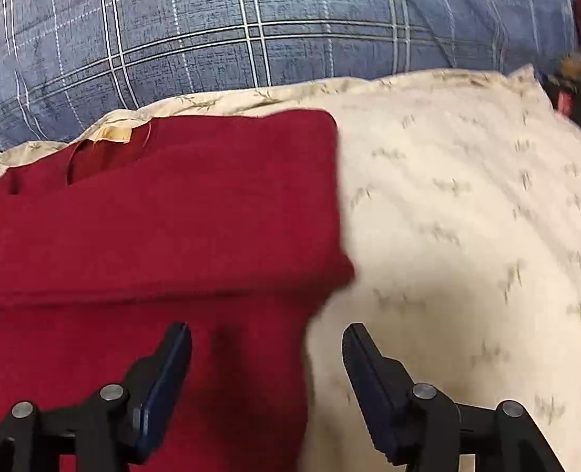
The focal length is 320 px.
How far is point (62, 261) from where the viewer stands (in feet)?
0.55

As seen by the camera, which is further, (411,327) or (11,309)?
(11,309)

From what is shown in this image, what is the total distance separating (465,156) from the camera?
21.9 centimetres

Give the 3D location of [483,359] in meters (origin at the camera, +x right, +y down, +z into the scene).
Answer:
(0.092, 0.057, 0.126)

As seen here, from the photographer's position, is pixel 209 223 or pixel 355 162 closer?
pixel 209 223

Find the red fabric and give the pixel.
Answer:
(132,253)

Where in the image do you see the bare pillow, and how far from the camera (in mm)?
(495,253), 162 mm

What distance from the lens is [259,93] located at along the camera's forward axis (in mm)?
309

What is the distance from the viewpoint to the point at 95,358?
0.457 ft

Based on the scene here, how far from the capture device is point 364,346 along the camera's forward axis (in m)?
0.10

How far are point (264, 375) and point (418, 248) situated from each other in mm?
106

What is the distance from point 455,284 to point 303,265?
3.20 inches

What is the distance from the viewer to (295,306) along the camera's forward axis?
0.15 meters

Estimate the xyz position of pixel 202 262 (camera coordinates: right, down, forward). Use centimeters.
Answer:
(-4.3, 1.3, 15.6)

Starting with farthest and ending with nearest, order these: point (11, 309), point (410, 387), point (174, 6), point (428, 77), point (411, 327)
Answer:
point (428, 77) → point (174, 6) → point (11, 309) → point (411, 327) → point (410, 387)

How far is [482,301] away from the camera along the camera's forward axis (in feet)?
0.47

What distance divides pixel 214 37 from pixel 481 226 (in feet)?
0.99

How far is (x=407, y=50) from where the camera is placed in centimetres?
29.8

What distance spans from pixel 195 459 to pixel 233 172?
159mm
